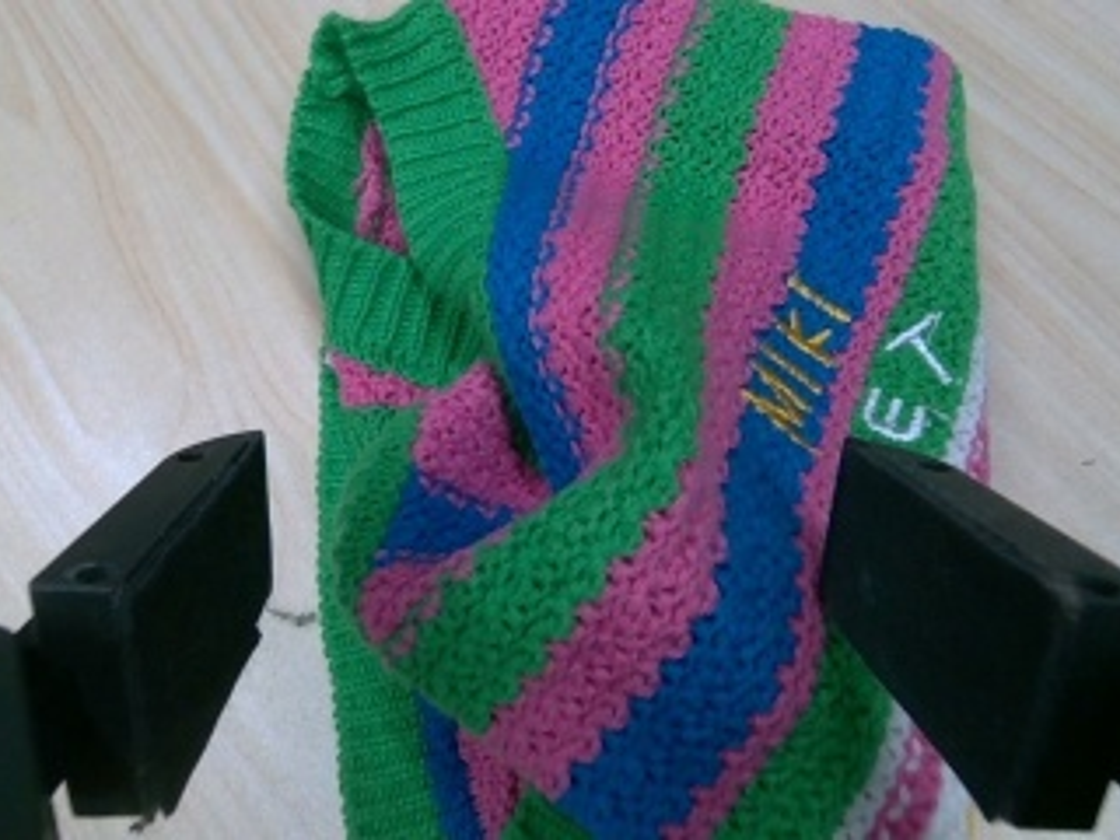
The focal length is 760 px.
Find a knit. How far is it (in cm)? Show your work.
Position in the image: (628, 194)
Edges: (320, 418), (981, 418)
Size in pixels = 981 - 320 = 661 px
Real size ~ 11.9 cm
Distance = focal length * real size / size in pixels = 760 * 11.9 / 661 = 13.7 cm
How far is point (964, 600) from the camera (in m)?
0.07
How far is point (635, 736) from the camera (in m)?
0.09
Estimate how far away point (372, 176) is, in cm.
16.2
